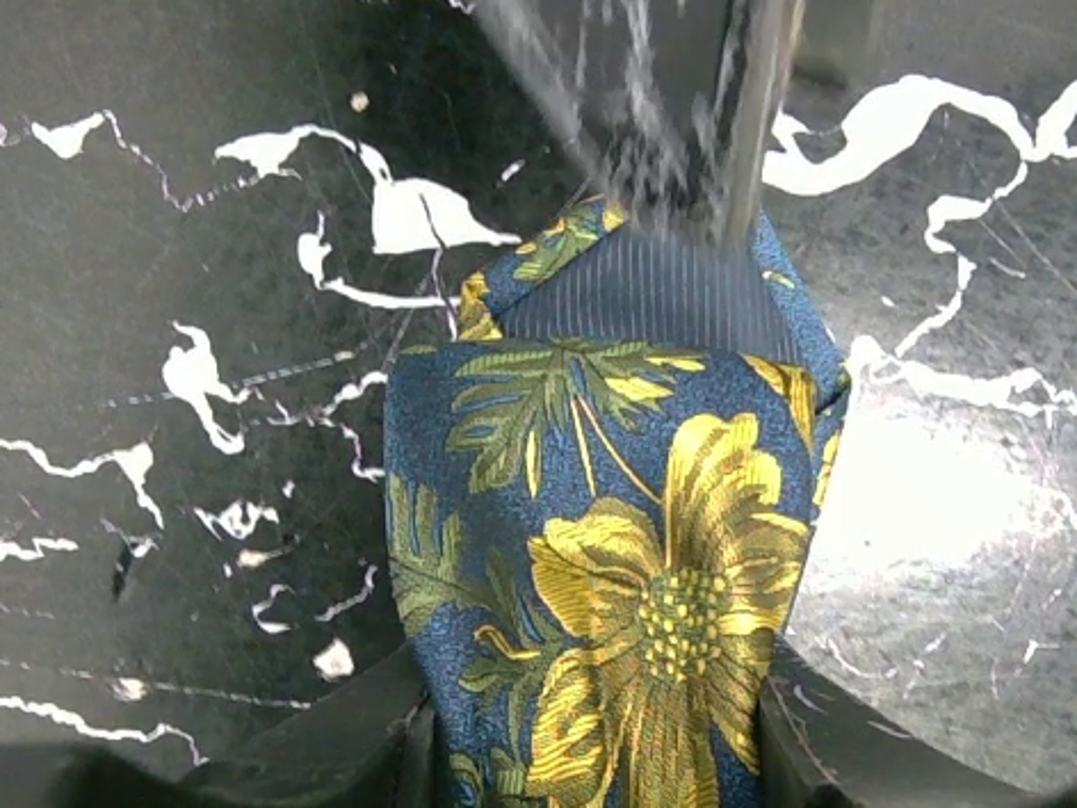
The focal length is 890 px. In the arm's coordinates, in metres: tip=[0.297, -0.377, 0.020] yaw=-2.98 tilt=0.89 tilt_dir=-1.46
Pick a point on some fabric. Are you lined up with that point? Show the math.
Fabric: pixel (605, 494)
Going straight down, the gripper lands at: (614, 616)
Error right in the image ≈ -0.004 m
Error up in the image ≈ 0.019 m
Image right, in the arm's axes = (cos(yaw), sin(yaw)) = (cos(-2.98), sin(-2.98)) = (-0.987, -0.161)
Image up, in the arm's axes = (-sin(yaw), cos(yaw)) = (0.161, -0.987)
Move = error right × image right + error up × image up = -0.004 × (-0.987, -0.161) + 0.019 × (0.161, -0.987) = (0.007, -0.018) m
New position = tip + move = (0.297, -0.377) + (0.007, -0.018) = (0.304, -0.395) m
Length of the move = √(0.007² + (-0.018)²) = 0.019 m
Lined up (within 0.02 m)? 0.019 < 0.02, so yes
